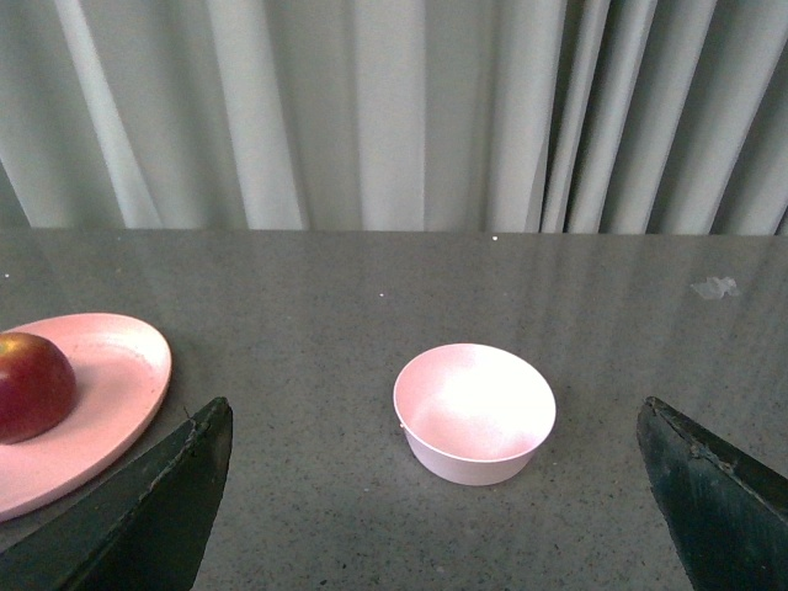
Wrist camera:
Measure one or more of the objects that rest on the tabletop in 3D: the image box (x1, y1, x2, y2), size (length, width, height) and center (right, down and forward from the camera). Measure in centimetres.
1. pink cup: [394, 344, 557, 485]; [12.0, 11.9, 3.9]; [6.4, 9.7, 39.2] cm

